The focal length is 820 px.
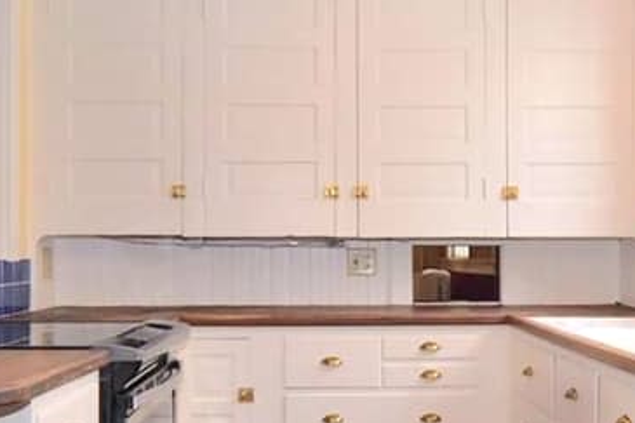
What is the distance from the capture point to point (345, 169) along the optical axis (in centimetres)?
313

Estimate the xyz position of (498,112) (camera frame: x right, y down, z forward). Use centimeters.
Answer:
(69, -37, 313)

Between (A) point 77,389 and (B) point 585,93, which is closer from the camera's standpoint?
(A) point 77,389

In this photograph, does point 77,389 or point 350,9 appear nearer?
point 77,389

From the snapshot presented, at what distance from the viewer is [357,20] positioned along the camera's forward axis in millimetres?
3167

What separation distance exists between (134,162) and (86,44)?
1.53 feet

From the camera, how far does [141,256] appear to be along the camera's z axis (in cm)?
345

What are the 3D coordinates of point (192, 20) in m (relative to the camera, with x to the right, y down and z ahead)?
(-0.46, -0.70, 3.18)

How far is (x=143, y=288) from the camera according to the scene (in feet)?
11.3

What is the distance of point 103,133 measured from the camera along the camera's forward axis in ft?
10.4

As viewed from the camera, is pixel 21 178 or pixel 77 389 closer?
pixel 77 389

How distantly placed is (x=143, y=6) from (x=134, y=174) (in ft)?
2.05

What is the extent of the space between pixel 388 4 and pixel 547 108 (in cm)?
72

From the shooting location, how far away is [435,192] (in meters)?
3.12

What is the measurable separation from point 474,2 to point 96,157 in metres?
1.53

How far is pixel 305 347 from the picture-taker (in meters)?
2.90

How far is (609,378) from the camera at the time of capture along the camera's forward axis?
1.89 metres

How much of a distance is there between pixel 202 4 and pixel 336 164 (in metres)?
0.77

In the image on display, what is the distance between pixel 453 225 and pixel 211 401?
110cm

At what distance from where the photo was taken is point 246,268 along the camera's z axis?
3.42m

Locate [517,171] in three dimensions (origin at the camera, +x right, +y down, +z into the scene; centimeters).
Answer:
(76, -15, 311)
